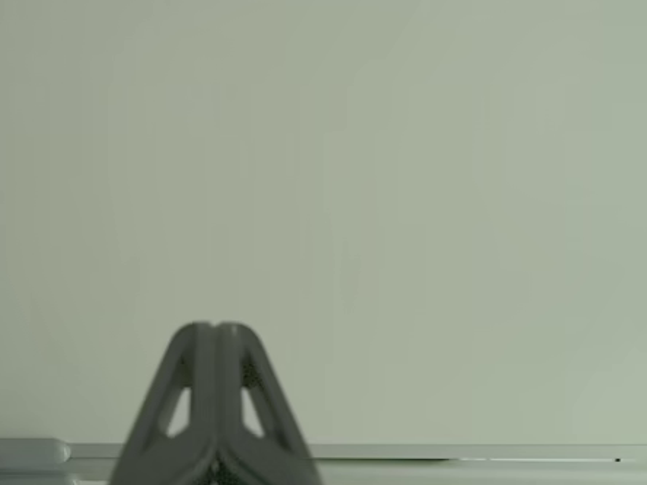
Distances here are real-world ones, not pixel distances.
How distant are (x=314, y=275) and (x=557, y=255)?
23.6 centimetres

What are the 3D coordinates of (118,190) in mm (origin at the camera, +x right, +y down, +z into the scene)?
(-198, -53, 681)

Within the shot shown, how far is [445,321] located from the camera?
790 mm

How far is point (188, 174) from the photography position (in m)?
0.677

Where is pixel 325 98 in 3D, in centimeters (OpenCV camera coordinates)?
(0.0, -12.6, 64.7)

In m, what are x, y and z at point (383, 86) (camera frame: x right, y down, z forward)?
(0.050, -0.133, 0.645)

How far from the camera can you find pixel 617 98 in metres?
0.662

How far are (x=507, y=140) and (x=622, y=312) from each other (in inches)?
9.70

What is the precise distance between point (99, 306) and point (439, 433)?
435mm

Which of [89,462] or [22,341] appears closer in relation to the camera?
[22,341]

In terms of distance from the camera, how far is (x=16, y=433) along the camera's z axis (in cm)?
85.5

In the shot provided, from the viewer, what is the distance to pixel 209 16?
600mm

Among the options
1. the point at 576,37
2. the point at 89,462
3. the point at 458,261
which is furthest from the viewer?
the point at 89,462

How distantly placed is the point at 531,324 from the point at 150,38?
485mm

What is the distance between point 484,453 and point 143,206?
0.523m

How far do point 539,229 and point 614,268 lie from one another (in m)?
0.093

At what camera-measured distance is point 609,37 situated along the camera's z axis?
633 mm

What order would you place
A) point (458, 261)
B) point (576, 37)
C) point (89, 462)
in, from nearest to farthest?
1. point (576, 37)
2. point (458, 261)
3. point (89, 462)

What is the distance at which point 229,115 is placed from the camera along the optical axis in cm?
64.8

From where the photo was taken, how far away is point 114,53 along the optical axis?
611 millimetres

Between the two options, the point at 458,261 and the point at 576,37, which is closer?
the point at 576,37

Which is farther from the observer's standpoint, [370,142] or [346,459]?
[346,459]

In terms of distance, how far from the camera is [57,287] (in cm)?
73.7
